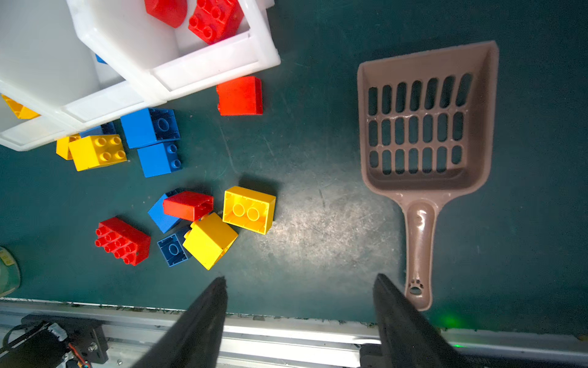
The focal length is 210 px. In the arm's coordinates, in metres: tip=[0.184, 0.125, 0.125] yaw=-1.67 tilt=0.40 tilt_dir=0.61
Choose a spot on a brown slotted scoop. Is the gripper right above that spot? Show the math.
Brown slotted scoop: pixel (423, 127)
Where the gripper would land: (323, 203)
Offset right in the picture: about 0.082 m
Offset up in the picture: about 0.068 m
Picture right, in the arm's axes = (cos(yaw), sin(yaw)) = (cos(-1.67), sin(-1.67)) = (-0.099, -0.995)
Picture up, in the arm's axes = (-sin(yaw), cos(yaw)) = (0.995, -0.099)
Move = offset right * picture right + offset up * picture up = 0.082 * (-0.099, -0.995) + 0.068 * (0.995, -0.099) = (0.060, -0.088) m
Goal = tip + move = (0.184, 0.125) + (0.060, -0.088) = (0.244, 0.037) m
Length of the move = sqrt(0.060^2 + (-0.088)^2) = 0.107 m
Lined up (within 0.02 m)? 0.107 >= 0.02, so no
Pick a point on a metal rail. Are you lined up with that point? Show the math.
Metal rail: pixel (286, 334)
Where the gripper would land: (323, 203)
Offset right in the picture: about -0.040 m
Offset up in the picture: about -0.154 m
Picture right, in the arm's axes = (cos(yaw), sin(yaw)) = (cos(-1.67), sin(-1.67)) = (-0.099, -0.995)
Picture up, in the arm's axes = (-sin(yaw), cos(yaw)) = (0.995, -0.099)
Move = offset right * picture right + offset up * picture up = -0.040 * (-0.099, -0.995) + (-0.154) * (0.995, -0.099) = (-0.149, 0.055) m
Goal = tip + move = (0.184, 0.125) + (-0.149, 0.055) = (0.035, 0.180) m
Length of the move = sqrt((-0.149)^2 + 0.055^2) = 0.159 m
Lined up (within 0.02 m)? 0.159 >= 0.02, so no
